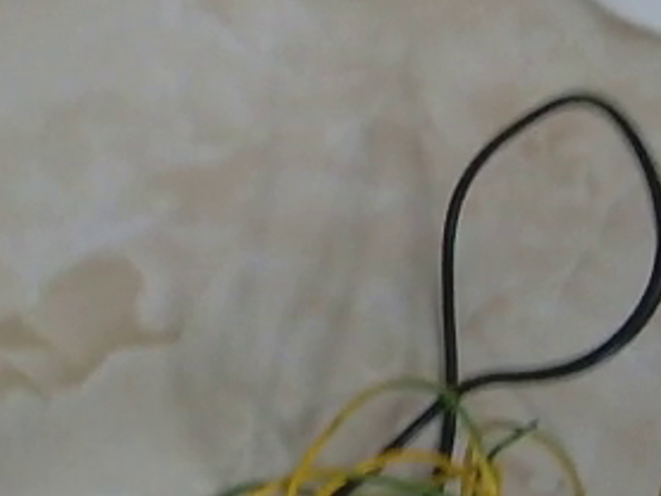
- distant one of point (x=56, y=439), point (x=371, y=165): point (x=371, y=165)
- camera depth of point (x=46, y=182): 9.0 inches
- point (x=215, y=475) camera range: 8.8 inches
